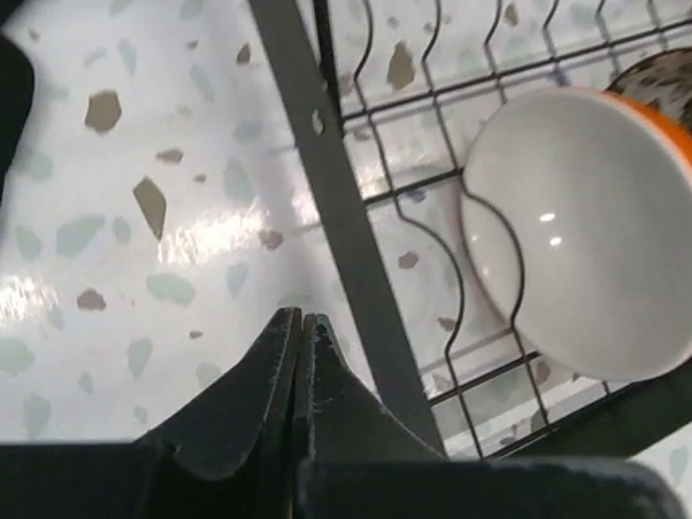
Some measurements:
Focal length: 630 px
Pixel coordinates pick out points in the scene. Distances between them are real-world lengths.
how far is it pixel (305, 413) to pixel (155, 240)
Tell me briefly.

Roughly 19.3 cm in a straight line.

Can you tell how far pixel (242, 118) is from the camera? Tell me briefly.

27.9 cm, roughly.

Check whether the distance from the camera to pixel (496, 319) is below 13 cm. Write 1 for yes and 0 for no.

0

Determine whether pixel (305, 413) is located at a distance greater than 4 cm from the camera. Write 1 for yes and 0 for no.

1

